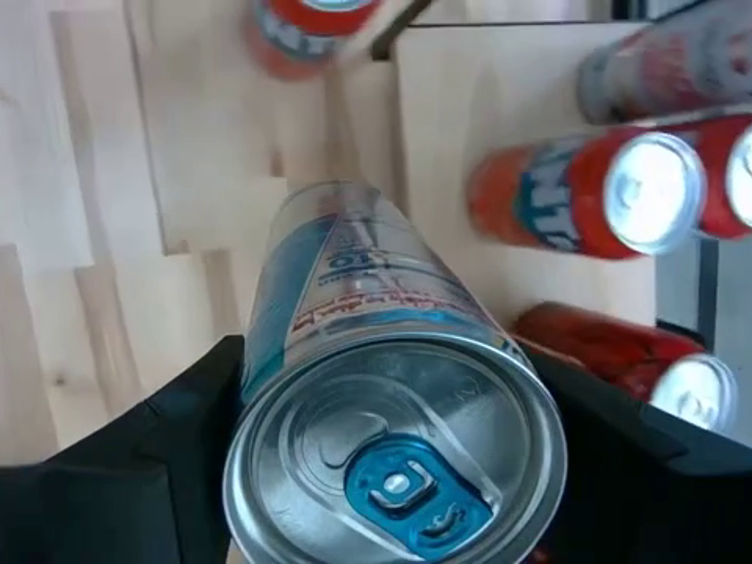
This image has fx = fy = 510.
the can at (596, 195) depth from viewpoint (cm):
22.9
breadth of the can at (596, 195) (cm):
5.9
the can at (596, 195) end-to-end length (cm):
12.4
